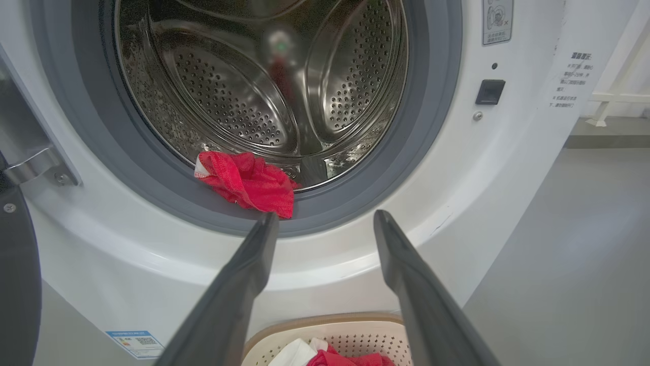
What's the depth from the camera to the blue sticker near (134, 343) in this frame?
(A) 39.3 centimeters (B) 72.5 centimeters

(A)

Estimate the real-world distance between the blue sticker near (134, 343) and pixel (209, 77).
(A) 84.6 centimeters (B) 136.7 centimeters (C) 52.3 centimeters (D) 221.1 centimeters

(C)

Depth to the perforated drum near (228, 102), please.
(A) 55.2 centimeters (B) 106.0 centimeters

(A)

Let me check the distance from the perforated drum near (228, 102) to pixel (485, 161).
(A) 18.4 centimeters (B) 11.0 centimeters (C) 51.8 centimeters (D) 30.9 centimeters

(C)

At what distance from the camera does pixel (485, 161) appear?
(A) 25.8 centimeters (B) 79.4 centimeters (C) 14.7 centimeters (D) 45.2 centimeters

(A)

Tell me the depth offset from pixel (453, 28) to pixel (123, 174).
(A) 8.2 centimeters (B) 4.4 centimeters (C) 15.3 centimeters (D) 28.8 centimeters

(B)

